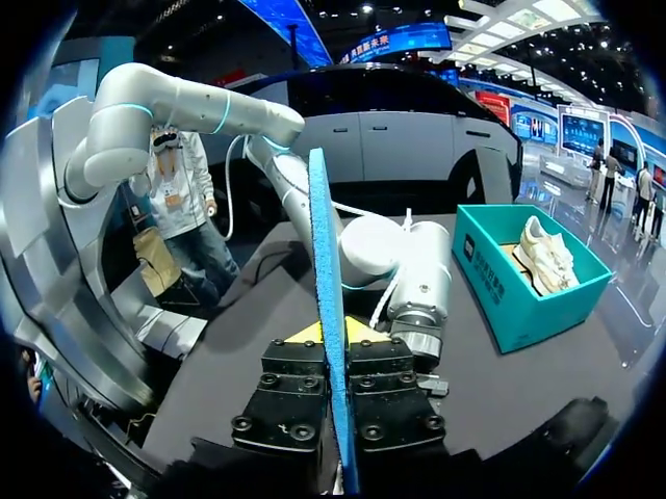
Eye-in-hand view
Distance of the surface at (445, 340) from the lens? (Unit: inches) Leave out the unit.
13.4
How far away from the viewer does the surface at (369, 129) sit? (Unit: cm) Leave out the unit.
215.1
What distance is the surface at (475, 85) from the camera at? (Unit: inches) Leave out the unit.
153.5
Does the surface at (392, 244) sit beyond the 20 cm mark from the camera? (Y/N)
Y
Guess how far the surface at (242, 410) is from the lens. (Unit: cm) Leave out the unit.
25.4
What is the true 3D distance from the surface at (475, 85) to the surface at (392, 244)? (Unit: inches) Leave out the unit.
254.5
